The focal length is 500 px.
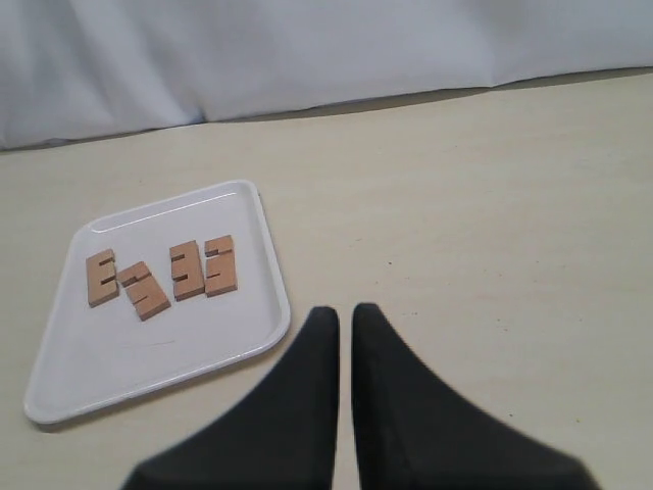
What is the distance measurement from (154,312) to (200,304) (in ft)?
0.12

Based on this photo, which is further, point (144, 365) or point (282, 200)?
point (282, 200)

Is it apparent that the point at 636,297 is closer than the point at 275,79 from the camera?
Yes

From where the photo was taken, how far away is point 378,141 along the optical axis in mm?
614

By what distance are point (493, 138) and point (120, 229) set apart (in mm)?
422

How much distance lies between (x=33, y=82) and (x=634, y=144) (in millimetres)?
790

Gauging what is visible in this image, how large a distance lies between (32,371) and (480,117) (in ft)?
1.74

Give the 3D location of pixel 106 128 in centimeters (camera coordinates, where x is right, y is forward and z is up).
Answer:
(-33.9, 78.5, 15.0)

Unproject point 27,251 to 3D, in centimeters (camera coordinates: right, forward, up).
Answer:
(-32.1, 54.7, -2.9)

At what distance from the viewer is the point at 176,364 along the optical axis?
0.37 meters

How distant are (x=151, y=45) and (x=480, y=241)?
53.1 cm

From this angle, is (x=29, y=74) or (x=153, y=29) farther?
(x=29, y=74)

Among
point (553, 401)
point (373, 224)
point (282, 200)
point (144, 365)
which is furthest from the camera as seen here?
point (282, 200)

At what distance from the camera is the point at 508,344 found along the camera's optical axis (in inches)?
13.13

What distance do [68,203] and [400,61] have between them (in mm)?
452

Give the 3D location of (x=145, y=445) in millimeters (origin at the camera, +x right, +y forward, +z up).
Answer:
(-114, 321, -140)

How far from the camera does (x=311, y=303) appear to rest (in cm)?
39.8

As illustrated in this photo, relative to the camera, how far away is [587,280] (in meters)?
0.37

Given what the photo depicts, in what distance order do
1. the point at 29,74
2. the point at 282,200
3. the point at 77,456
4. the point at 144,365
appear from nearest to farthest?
the point at 77,456, the point at 144,365, the point at 282,200, the point at 29,74

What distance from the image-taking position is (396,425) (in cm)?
6.6

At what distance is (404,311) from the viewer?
37.3 cm

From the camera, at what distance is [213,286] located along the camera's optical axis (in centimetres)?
42.9

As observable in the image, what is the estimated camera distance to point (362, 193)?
1.708ft
